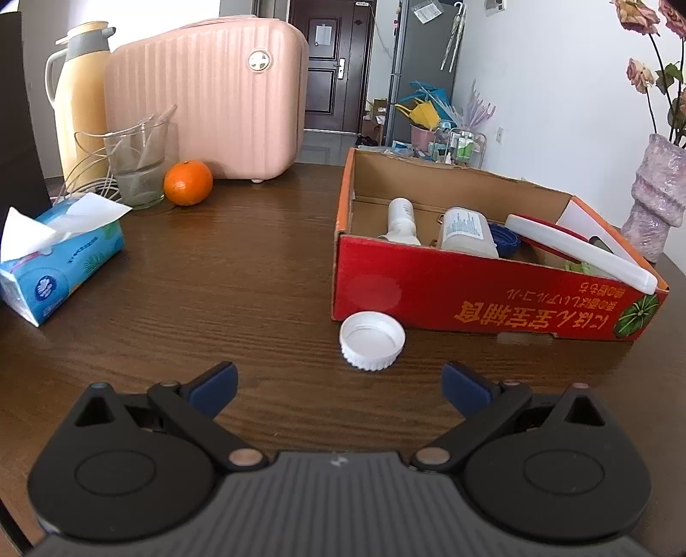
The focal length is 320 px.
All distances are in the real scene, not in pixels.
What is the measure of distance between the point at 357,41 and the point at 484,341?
184.35 inches

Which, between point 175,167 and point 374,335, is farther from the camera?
point 175,167

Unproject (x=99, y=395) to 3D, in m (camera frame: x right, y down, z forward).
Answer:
(-0.071, 0.032, 0.071)

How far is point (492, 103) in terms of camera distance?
1.619 meters

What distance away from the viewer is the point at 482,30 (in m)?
1.604

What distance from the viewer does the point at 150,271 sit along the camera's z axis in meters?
0.256

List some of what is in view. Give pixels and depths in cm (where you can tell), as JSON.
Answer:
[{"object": "tissue pack", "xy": [56, 257]}, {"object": "red cardboard box", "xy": [472, 296], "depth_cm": 20.2}, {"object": "yellow thermos", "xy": [79, 94]}, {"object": "pink suitcase", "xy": [210, 99], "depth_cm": 33.9}, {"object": "white ribbed cap", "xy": [372, 339], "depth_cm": 20.1}, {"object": "glass jug", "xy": [137, 167]}]

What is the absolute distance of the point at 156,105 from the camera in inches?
13.19

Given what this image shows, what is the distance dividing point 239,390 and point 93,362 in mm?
115

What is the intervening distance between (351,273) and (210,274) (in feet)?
0.441

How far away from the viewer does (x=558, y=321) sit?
0.700ft

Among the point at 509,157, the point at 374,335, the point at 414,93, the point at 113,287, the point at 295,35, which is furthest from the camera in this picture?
the point at 414,93

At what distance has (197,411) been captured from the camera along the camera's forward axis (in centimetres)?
7.4

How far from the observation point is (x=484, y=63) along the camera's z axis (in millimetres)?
1661

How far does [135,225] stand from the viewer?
322mm

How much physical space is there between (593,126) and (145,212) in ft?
4.290

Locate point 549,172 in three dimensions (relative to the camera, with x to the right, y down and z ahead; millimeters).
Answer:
(880, -477, 1077)
